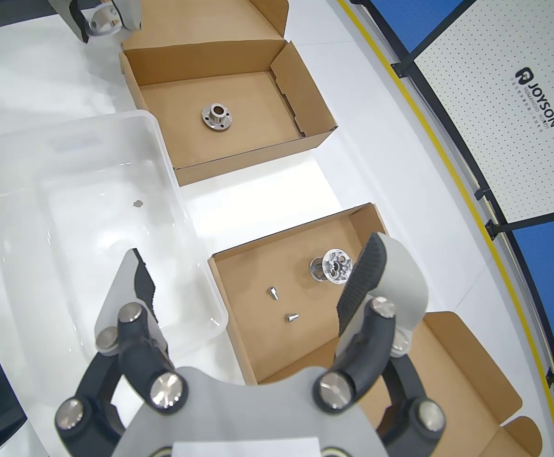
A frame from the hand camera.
the spot at pixel (x=380, y=94) or the spot at pixel (x=156, y=210) in front ... spot at pixel (x=156, y=210)
the spot at pixel (x=376, y=85) distance from the spot at pixel (x=380, y=94) (cm) ... 7
the spot at pixel (x=498, y=180) camera distance (cm) ... 169
the spot at pixel (x=112, y=339) observed depth (cm) ... 7
